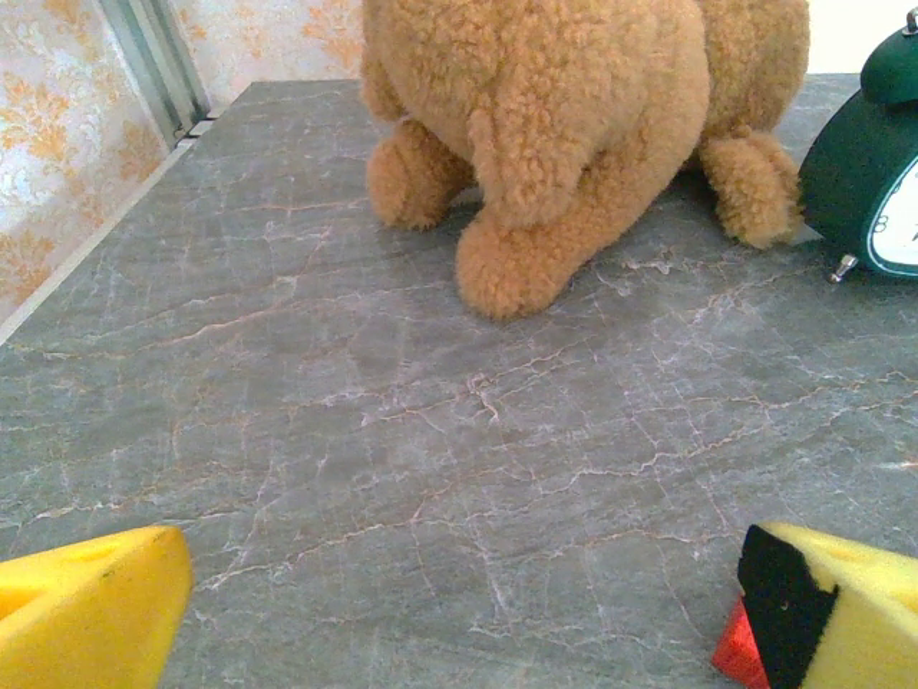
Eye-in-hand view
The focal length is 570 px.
(1) A stop to keep the green alarm clock at (875, 158) from being dragged toward the gripper should go on which side of the green alarm clock at (875, 158), left or right, in the camera's view?
Solution: Left
(2) Does nudging the brown plush toy at (574, 129) on its left side, as the camera sees it, move it closer or farther, relative to the green alarm clock at (875, 158)?
Solution: Closer
